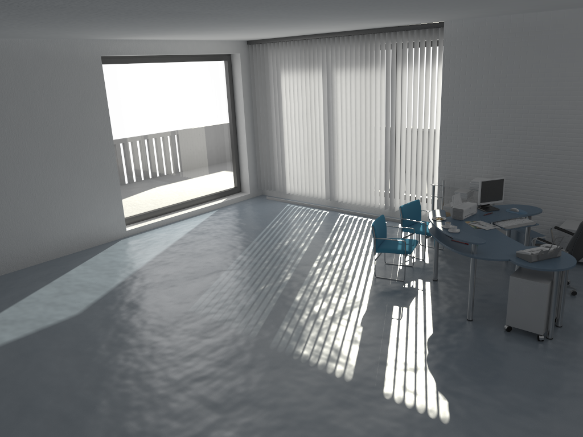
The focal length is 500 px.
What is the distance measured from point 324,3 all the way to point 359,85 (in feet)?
14.3

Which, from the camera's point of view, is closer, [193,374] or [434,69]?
[193,374]

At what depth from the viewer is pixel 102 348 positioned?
5156 millimetres

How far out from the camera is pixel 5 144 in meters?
7.00

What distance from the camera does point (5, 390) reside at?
4543mm

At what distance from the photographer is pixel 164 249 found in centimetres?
796

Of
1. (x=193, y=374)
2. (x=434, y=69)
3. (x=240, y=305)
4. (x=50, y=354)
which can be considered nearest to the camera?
(x=193, y=374)

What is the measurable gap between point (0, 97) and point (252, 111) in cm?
483

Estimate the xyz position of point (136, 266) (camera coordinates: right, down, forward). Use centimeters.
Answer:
(-225, 69, 733)

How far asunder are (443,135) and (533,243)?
267 cm

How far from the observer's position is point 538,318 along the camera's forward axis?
487 centimetres

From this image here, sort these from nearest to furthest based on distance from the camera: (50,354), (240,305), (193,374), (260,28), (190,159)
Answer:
(193,374) → (50,354) → (240,305) → (260,28) → (190,159)

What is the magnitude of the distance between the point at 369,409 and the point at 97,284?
4230 millimetres

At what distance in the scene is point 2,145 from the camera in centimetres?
696

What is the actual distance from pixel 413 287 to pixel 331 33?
4.85 meters

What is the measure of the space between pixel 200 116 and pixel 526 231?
629 cm

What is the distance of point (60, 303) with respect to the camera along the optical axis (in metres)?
6.23

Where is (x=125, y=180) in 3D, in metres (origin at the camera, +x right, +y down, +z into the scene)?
(-2.91, -0.66, 8.86)

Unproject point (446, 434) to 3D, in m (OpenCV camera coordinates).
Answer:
(1.15, 1.60, 3.75)

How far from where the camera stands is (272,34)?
8501mm

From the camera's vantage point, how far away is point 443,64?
24.9 feet

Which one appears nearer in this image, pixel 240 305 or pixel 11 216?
pixel 240 305

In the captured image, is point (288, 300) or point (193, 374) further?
point (288, 300)
